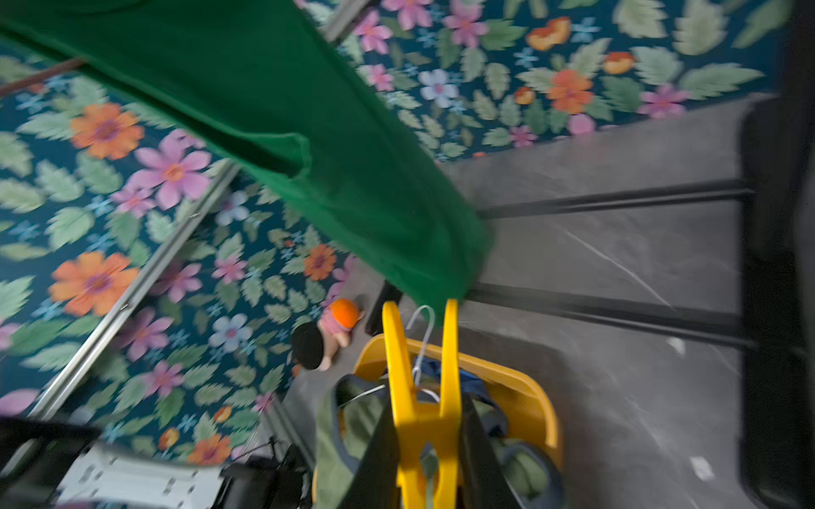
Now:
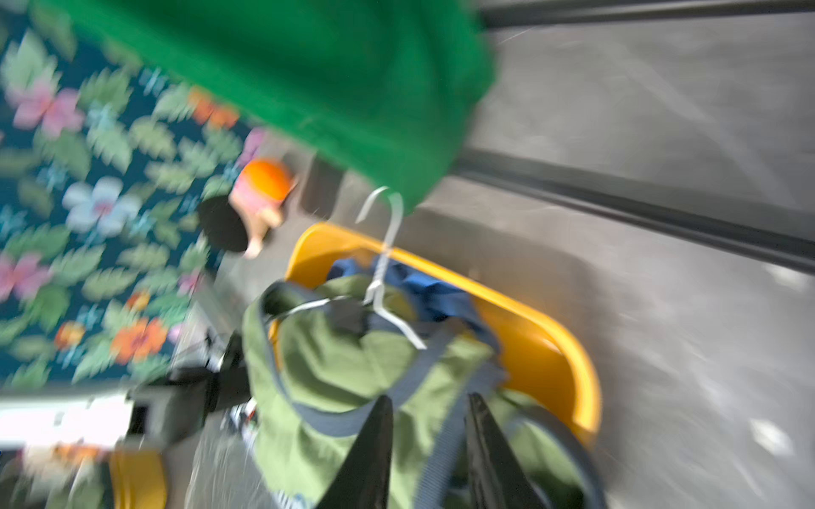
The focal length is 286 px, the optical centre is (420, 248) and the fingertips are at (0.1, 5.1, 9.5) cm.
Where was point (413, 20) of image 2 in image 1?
[441, 217]
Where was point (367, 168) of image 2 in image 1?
[416, 291]
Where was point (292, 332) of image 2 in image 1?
[355, 407]
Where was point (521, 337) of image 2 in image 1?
[521, 414]
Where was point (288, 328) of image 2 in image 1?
[351, 406]
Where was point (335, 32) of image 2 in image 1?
[400, 222]
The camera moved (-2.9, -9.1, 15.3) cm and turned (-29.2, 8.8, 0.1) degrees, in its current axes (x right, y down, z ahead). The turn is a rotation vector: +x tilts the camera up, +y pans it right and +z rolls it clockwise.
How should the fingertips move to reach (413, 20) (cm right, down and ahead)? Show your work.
In image 1: (441, 217)
Lens distortion: small, but non-square pixels can throw off triangulation
Depth ≈ 22.1 cm
Right of the camera ≈ -0.6 cm
Down from the camera ≈ -16.4 cm
Offset = (right, down, depth) - fingertips = (-0.6, -16.4, 22.1) - (0.1, 5.1, 9.5) = (-0.7, -21.5, 12.6) cm
If I closed now, would that point be between the fingertips? no
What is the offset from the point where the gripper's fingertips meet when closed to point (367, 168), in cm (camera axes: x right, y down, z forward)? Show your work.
In image 1: (416, 291)
Lens distortion: small, but non-square pixels can throw off triangulation
Depth ≈ 22.5 cm
Right of the camera ≈ -4.2 cm
Down from the camera ≈ -5.9 cm
Offset = (right, down, depth) - fingertips = (-4.2, -5.9, 22.5) - (0.1, 5.1, 9.5) = (-4.3, -11.0, 13.0) cm
If I closed now, would that point be between the fingertips? no
